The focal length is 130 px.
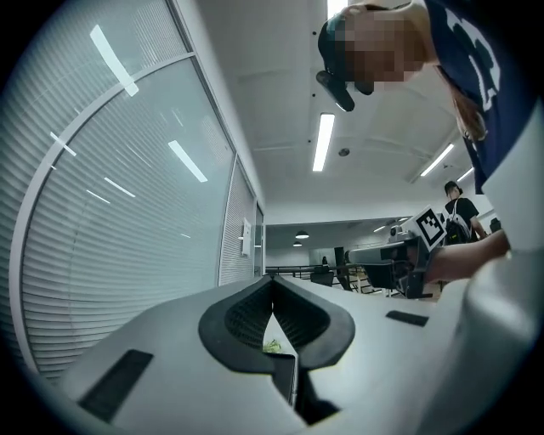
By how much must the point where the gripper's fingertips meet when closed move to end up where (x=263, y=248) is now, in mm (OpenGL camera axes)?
(-191, -726, -2957)

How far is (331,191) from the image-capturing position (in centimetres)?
350.1

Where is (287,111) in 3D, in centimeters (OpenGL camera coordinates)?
(30.6, 198.1, -201.7)

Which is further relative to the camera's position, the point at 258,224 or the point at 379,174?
the point at 379,174

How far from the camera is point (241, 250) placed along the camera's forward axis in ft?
5.046

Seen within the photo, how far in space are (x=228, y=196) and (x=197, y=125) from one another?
667 mm

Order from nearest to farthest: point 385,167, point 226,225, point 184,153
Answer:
point 184,153 < point 226,225 < point 385,167

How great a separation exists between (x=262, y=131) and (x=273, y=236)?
17.057ft

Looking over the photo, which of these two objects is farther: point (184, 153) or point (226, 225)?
point (226, 225)

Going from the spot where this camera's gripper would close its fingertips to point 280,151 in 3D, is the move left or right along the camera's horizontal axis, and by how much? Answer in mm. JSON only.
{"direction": "right", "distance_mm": 198}

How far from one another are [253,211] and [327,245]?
18.387 ft

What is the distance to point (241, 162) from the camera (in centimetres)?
157.5

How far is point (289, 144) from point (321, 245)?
17.867 ft

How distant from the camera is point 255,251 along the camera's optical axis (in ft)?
7.348

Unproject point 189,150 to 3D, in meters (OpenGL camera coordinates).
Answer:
(-0.506, 0.410, -0.670)

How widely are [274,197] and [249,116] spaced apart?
7.002ft

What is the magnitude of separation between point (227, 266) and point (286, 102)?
2.705 metres

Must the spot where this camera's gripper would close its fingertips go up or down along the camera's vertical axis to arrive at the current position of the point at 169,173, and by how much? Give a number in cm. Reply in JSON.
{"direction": "up", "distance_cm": 26.9}

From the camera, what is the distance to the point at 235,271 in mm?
1305

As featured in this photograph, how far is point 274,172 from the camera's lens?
3.514m

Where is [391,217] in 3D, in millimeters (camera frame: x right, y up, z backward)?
(3550, -15, -2991)

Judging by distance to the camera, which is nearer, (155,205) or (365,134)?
(155,205)

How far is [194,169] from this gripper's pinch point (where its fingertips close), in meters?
0.869

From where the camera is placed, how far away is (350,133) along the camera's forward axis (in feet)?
7.787

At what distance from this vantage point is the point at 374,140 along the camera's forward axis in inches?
95.55

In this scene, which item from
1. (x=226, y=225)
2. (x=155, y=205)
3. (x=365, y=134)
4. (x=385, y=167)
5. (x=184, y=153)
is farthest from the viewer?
(x=385, y=167)

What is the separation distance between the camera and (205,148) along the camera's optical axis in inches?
32.77
